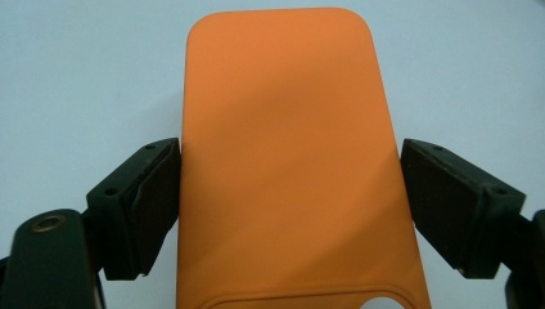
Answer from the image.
Question: Of the case located at (288,129) and the point at (480,53), which is a longer way from the camera? Reply in plain English.
Answer: the point at (480,53)

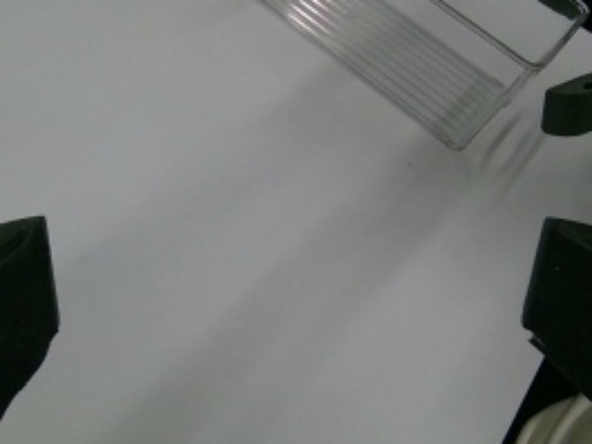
Question: Of the point at (409,179) and the point at (83,119), which is a longer way from the camera? Reply in plain English.
Answer: the point at (409,179)

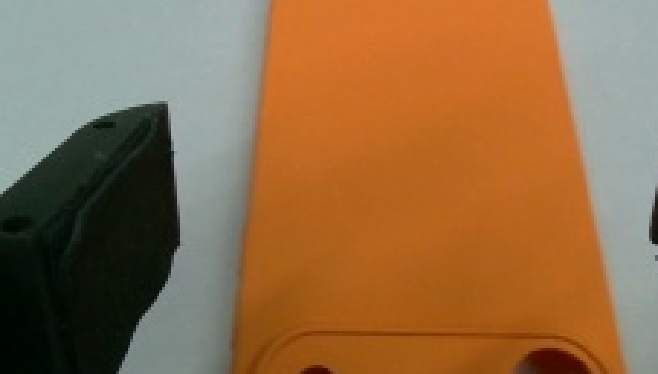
Question: Of the orange case located at (421,230) and the point at (108,320), which is a longer way from the camera? Reply in plain English.
Answer: the orange case located at (421,230)

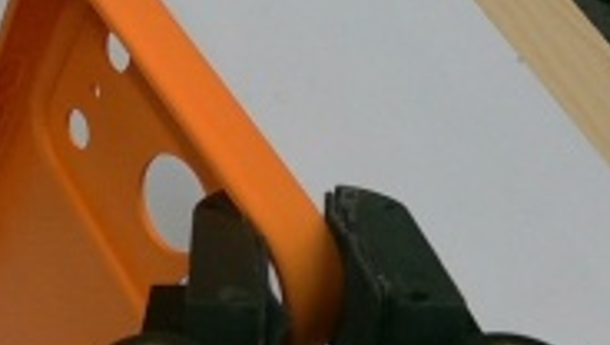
Question: Of the case located at (31,257) and the point at (313,300), which is a longer way from the camera? Reply in plain English.
Answer: the case located at (31,257)

